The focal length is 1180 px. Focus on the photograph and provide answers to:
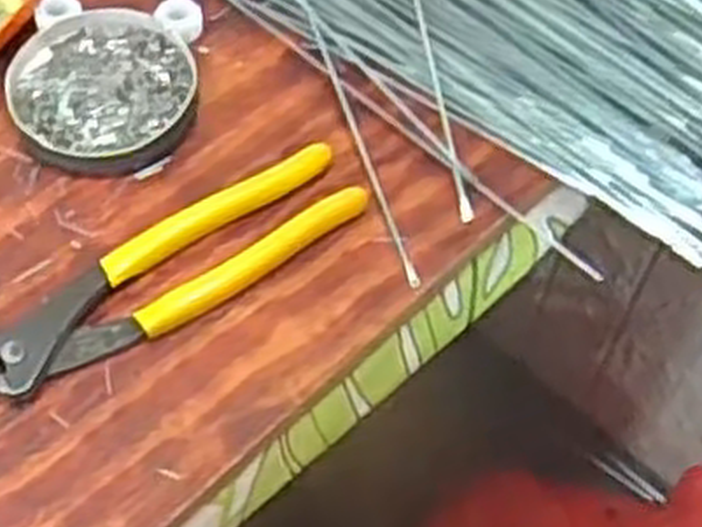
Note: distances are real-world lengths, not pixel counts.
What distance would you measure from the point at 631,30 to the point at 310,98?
0.459ft

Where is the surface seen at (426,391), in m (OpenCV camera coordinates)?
(0.070, 0.123, 1.156)

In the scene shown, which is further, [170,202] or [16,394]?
[170,202]

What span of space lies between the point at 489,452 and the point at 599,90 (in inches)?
25.82

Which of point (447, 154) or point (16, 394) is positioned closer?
point (16, 394)

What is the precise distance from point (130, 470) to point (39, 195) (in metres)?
0.131

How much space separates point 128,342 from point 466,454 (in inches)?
28.66

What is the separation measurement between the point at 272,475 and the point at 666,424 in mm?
780

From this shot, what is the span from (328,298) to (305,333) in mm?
21

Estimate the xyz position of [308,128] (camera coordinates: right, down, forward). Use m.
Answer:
(-0.019, -0.058, 0.510)

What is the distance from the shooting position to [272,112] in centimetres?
51.6

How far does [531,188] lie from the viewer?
0.510m

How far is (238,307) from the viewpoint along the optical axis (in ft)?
1.538

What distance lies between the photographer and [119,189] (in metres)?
0.492

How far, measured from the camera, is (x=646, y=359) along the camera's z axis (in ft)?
3.705

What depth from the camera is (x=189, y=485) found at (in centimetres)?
42.6

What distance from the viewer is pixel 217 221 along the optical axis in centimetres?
48.0

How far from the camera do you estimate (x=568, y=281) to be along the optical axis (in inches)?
45.05

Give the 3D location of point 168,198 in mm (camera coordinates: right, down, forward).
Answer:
(-77, -27, 493)

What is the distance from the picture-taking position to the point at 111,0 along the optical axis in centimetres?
53.6

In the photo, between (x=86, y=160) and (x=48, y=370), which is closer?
(x=48, y=370)
